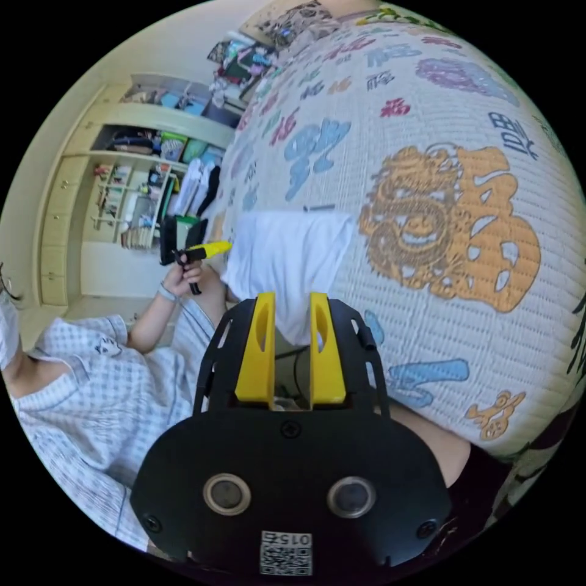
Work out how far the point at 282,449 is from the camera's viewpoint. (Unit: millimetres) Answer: Its depth is about 39 millimetres.
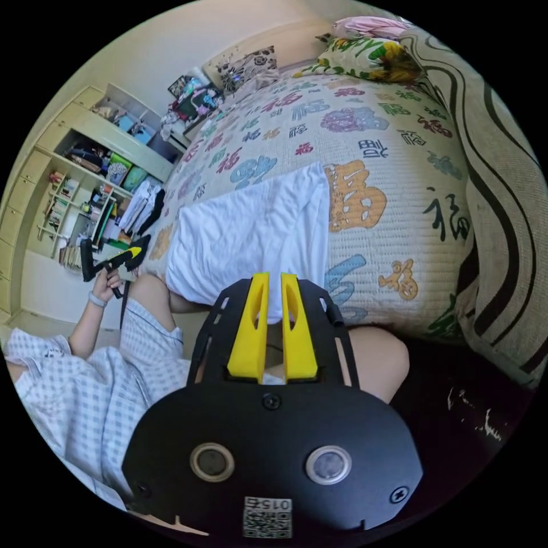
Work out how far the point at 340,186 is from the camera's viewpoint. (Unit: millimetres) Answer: Its depth is about 257 millimetres.
